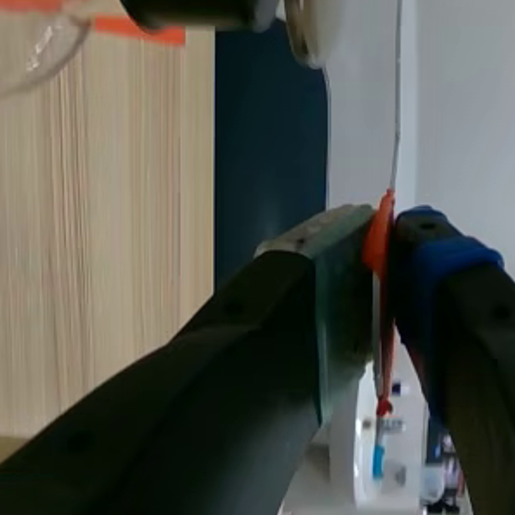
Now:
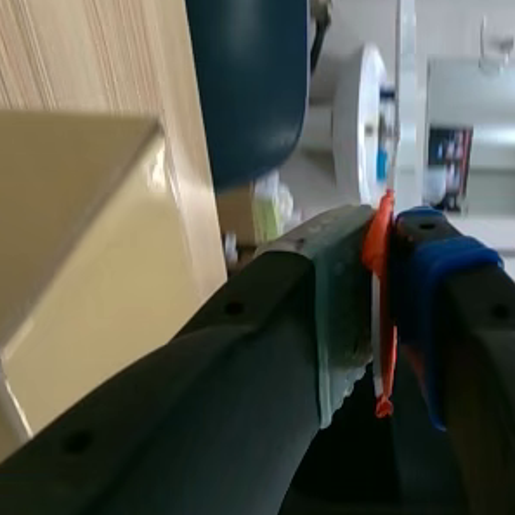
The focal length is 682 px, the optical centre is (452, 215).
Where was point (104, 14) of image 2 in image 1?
[149, 334]
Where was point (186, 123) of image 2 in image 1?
hidden
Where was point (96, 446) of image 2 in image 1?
on the gripper
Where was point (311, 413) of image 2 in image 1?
on the gripper
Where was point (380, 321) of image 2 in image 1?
on the gripper
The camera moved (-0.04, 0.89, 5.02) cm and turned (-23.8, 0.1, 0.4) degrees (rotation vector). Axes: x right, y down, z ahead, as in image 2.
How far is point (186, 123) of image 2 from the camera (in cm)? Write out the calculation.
Match in image 1: hidden, so can't triangulate
Estimated depth ≈ 50.7 cm
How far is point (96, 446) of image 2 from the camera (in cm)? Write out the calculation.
Match in image 1: it moves with the camera, so can't triangulate
Estimated depth ≈ 6.2 cm
